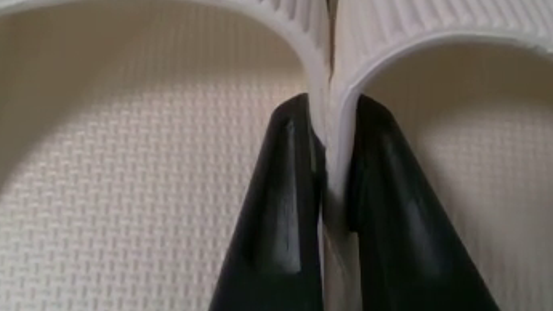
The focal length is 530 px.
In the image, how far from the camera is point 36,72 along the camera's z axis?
0.695 ft

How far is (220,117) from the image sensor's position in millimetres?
218

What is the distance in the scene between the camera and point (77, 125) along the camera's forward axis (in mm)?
221

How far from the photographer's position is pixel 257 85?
8.49 inches

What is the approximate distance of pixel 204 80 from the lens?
0.731 ft

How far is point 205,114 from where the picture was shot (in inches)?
8.62

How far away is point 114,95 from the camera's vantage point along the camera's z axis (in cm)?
22.6

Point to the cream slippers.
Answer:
(104, 222)
